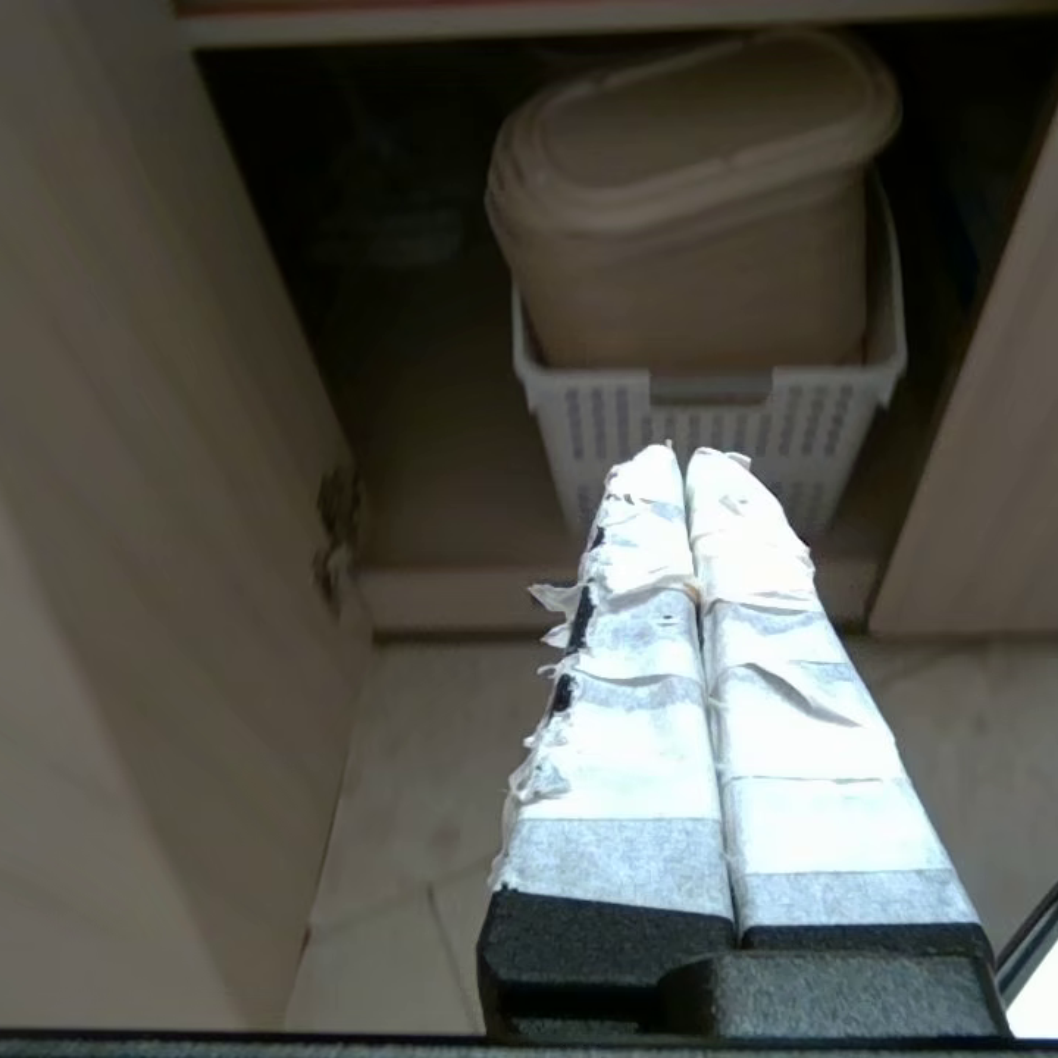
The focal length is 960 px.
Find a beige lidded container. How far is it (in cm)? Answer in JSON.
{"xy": [691, 206], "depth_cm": 54.2}
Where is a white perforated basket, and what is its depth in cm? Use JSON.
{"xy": [711, 419], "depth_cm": 65.4}
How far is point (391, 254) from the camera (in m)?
1.004
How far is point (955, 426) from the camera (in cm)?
55.5
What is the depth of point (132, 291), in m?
0.428
